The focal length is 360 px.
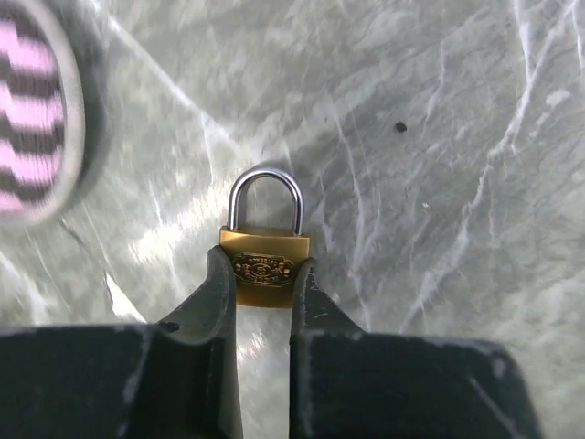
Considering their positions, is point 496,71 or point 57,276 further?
point 57,276

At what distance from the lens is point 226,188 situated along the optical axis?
15.1 cm

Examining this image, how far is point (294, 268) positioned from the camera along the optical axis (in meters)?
0.147

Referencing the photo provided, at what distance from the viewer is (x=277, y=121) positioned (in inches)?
5.73

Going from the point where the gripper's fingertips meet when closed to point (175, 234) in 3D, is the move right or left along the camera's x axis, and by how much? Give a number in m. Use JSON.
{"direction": "left", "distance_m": 0.044}

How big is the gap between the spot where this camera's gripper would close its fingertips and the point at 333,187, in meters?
0.040

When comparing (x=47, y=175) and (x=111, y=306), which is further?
(x=111, y=306)

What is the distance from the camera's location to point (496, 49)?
139mm

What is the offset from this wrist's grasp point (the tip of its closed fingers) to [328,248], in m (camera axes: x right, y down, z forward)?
(0.022, -0.006, 0.006)

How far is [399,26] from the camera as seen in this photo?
13.8 cm

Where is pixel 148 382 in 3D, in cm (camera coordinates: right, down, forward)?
(-1.3, 1.4, 3.1)

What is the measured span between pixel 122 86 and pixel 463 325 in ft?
0.590

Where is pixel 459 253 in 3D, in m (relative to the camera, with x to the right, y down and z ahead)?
(0.073, 0.014, 0.155)

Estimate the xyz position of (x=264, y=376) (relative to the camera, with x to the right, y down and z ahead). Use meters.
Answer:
(-0.004, 0.021, 0.048)

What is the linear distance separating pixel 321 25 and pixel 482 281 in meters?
0.127

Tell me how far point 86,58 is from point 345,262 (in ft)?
0.446

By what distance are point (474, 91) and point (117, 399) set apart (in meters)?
0.158

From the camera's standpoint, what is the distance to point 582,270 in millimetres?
155

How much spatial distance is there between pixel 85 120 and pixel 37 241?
0.059 metres

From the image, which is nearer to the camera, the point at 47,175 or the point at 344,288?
the point at 47,175

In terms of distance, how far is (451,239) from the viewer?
0.505 ft

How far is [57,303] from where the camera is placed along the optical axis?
0.163 metres

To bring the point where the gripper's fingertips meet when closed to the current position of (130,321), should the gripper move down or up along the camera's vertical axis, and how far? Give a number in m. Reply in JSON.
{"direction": "down", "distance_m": 0.028}

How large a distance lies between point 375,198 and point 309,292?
0.064 m

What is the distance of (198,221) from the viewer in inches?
6.08
